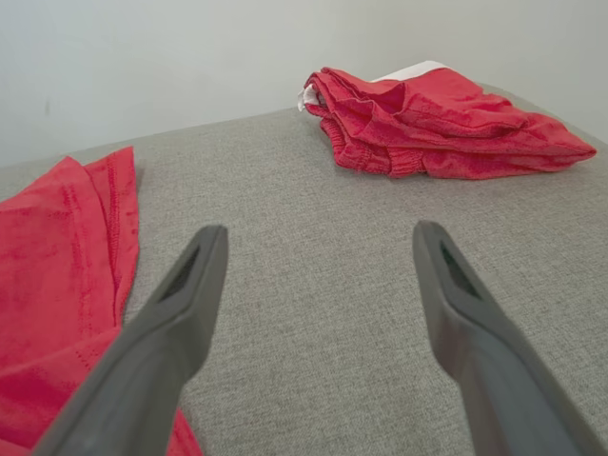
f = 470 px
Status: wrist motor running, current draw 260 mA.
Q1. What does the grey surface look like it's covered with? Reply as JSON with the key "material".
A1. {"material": "woven fabric"}

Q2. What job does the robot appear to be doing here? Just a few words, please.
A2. Handling or folding clothes

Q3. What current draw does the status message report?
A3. The status message reports a current draw of 260 mA.

Q4. What's the depth to the spot at pixel (314, 228), in centimeters? A rough figure will do.
A4. 27 centimeters

Q5. closer to camera: the spot at pixel (382, 67) or the spot at pixel (167, 185)?
A5. the spot at pixel (167, 185)

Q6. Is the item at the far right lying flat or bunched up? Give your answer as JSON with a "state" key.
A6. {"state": "bunched up"}

Q7. How far does the camera sit from the grey upholstered platform at (583, 276), in centimeters? A rough figure will do.
A7. 22 centimeters

Q8. Is the spot at pixel (271, 191) more distant from the camera than 40 centimeters? Yes or no?
A8. no

